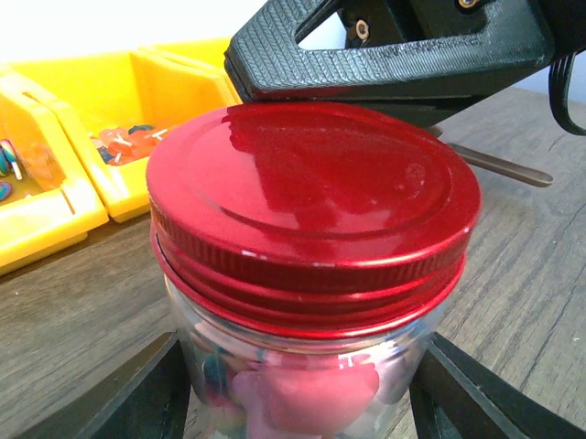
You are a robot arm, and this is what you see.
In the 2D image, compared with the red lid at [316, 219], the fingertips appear lower.
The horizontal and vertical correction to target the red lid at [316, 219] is 2 mm to the right and 49 mm up.
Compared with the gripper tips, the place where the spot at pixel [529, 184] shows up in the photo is higher.
